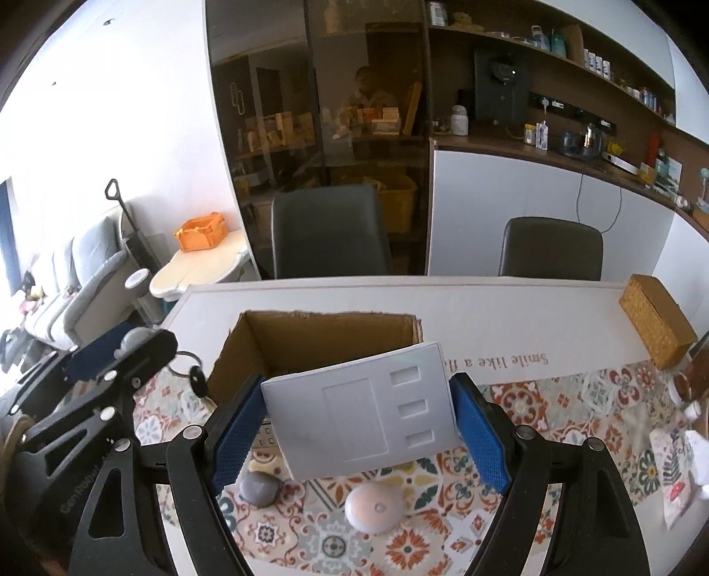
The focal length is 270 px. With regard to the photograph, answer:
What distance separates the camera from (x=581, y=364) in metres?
0.40

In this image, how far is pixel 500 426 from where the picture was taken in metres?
0.07

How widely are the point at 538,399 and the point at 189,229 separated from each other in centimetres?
170.7

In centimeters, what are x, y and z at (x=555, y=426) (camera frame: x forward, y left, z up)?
(32.1, -31.5, -19.4)

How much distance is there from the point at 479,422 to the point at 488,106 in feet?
4.55

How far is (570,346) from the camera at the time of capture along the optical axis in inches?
17.02

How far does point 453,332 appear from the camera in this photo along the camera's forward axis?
0.50 meters

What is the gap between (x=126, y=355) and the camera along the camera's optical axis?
0.298ft

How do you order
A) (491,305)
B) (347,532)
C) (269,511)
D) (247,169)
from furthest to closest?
(247,169), (491,305), (269,511), (347,532)

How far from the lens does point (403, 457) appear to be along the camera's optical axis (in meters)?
0.10

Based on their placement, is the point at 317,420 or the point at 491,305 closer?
the point at 317,420

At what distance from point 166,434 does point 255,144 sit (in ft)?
3.67

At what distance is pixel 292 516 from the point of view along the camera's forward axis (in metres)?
0.27

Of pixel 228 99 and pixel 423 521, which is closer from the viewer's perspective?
pixel 423 521

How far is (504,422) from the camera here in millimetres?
75

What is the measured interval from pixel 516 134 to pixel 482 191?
523 mm

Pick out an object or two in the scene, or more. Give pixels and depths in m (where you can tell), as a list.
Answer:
- table (509, 310): 0.526 m
- woven basket box (656, 325)
- pale round disc (376, 509): 0.254 m
- cardboard box (310, 350): 0.383 m
- patterned tablecloth (554, 407): 0.346 m
- grey plastic tray (361, 414): 0.102 m

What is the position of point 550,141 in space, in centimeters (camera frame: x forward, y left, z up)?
(89.5, -92.3, 79.1)
